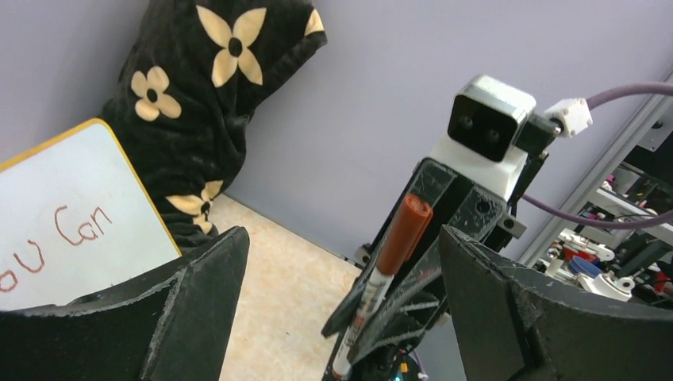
> left or right for the board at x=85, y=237
left
> What depth would a depth sensor at the camera report for the red-brown marker cap at x=414, y=210 in centimeters?
13.4
> Report the distance the board lies ahead of the fingertips along the gripper's heading. Answer in centimeters.
13.3
> How far does the red-brown marker cap at x=414, y=210 sit to either side of the jaws in centimeters? Positive means right.
2.8
